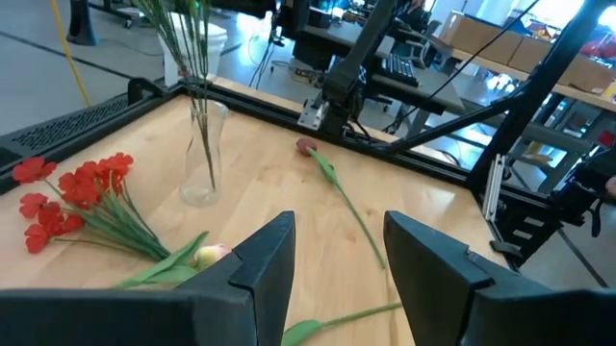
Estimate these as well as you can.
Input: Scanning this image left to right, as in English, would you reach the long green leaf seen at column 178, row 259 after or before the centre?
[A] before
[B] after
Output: A
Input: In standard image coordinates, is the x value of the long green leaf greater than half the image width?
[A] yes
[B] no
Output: B
